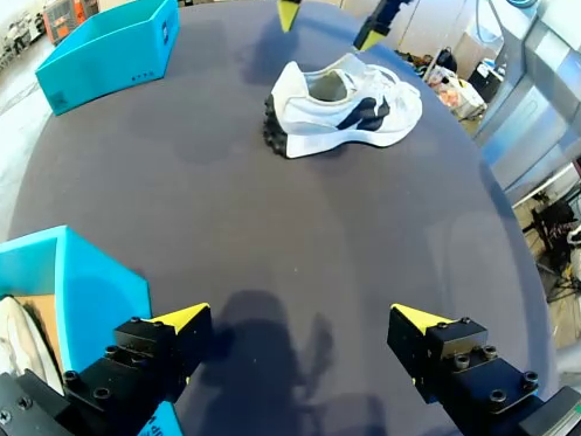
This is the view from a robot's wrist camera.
Q: Say the depth of the spot at (277, 150). (in centimeters)
A: 34.0cm
Q: Tell me if the spot at (281, 269) is farther away than the spot at (120, 312).
A: yes
Q: Which object lies further away from the lens, the spot at (275, 30) or the spot at (358, 117)?
A: the spot at (275, 30)
